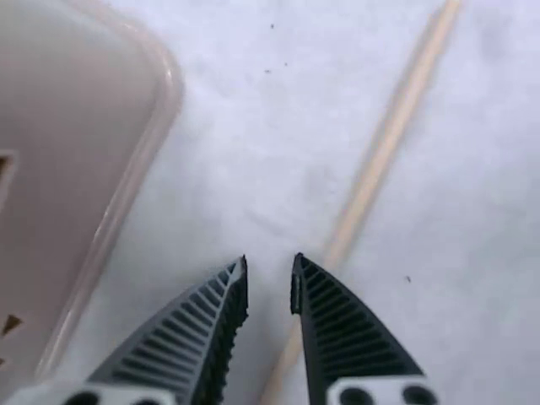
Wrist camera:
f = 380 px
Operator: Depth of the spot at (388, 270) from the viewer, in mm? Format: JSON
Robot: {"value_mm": 125}
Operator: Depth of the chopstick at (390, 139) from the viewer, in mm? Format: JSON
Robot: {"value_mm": 113}
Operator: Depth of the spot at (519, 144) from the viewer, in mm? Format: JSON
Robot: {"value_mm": 109}
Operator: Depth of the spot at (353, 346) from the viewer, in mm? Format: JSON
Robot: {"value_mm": 94}
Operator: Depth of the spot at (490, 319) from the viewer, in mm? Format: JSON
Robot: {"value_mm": 126}
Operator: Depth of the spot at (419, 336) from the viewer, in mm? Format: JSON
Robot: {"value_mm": 131}
